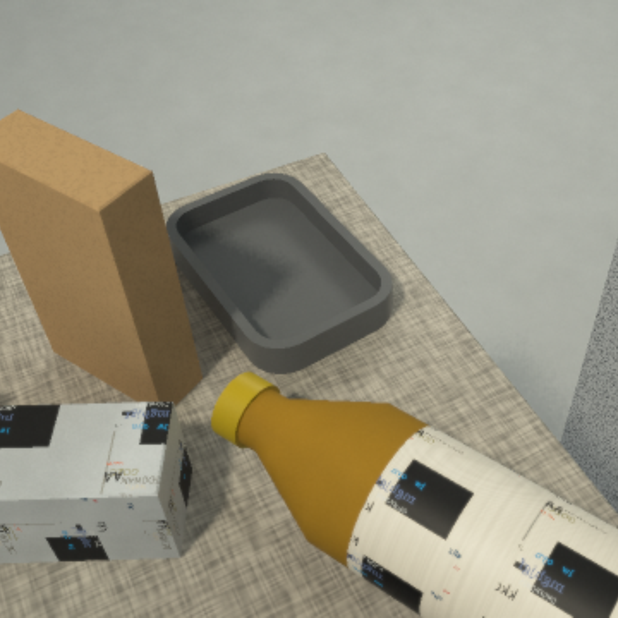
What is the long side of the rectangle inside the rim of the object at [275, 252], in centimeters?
11.2 cm
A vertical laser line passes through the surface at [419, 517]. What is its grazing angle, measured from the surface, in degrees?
62°
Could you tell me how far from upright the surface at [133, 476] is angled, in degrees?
90°
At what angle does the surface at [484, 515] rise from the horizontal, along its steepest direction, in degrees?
6°
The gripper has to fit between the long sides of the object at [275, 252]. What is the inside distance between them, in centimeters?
7.1 cm
